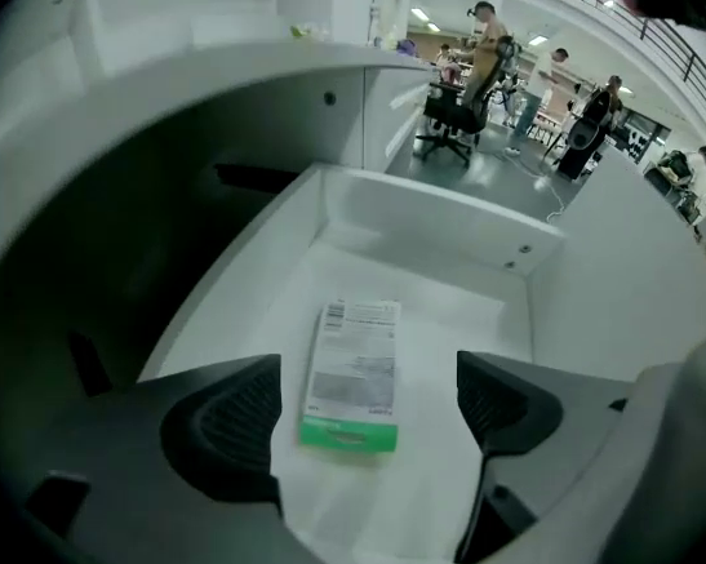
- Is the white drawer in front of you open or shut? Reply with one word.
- Open
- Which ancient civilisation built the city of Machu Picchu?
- The Inca
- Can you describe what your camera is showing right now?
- Two dark gripper fingers reach into a white drawer holding a pale packet with a green end, while people and office chairs are visible in a large room behind.
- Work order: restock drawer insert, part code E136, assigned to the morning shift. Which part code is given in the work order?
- E136
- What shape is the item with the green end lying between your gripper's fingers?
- It is a flat rectangle.
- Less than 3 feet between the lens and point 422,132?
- No
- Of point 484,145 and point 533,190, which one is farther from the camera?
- Of point 533,190 and point 484,145, the one sitting further away is point 484,145.
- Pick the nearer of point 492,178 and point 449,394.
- When point 492,178 and point 449,394 are compared by distance to the camera, the closer is point 449,394.
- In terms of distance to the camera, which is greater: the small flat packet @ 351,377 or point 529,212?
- Given the small flat packet @ 351,377 and point 529,212, the farther one from the lens is point 529,212.
